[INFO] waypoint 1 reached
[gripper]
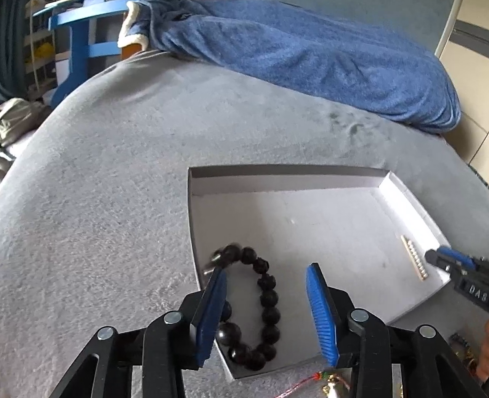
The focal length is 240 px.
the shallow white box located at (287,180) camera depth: 269mm
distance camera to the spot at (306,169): 267mm
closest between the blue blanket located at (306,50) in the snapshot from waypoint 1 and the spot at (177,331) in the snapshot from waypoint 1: the spot at (177,331) in the snapshot from waypoint 1
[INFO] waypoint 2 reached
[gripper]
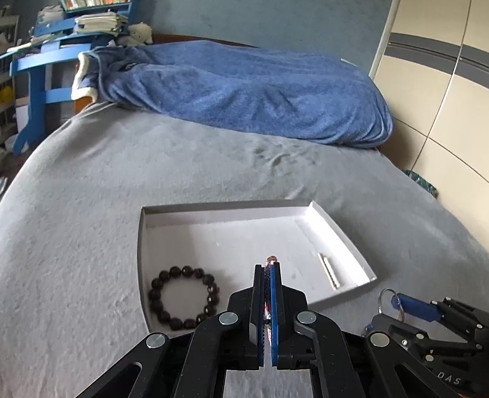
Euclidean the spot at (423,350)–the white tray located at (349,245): 229mm
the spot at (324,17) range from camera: 1310mm
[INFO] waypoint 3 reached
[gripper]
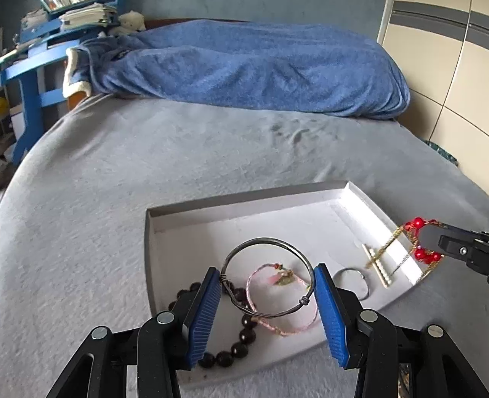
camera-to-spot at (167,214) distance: 260mm
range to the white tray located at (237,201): 286mm
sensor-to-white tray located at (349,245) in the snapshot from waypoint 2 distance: 329mm
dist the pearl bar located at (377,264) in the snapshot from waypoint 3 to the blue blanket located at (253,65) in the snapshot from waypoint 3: 734mm
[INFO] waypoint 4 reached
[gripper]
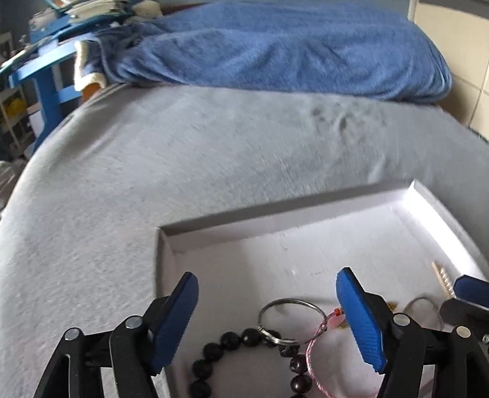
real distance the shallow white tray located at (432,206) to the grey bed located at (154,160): 372mm
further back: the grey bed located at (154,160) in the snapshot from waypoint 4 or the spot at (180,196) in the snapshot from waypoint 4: the grey bed located at (154,160) in the snapshot from waypoint 4
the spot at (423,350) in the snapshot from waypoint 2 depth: 106mm
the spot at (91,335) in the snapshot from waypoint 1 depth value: 123mm
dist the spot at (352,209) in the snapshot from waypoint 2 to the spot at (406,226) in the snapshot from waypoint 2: 161mm
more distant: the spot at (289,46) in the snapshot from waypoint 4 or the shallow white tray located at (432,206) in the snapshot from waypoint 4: the spot at (289,46) in the snapshot from waypoint 4
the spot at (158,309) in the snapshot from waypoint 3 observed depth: 172mm
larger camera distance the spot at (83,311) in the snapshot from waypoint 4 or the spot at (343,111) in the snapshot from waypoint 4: the spot at (343,111) in the snapshot from waypoint 4
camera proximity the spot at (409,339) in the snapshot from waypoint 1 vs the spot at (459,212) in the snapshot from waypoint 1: the spot at (409,339) in the snapshot from waypoint 1
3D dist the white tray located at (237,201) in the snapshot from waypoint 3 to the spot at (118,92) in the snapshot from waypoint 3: 672mm
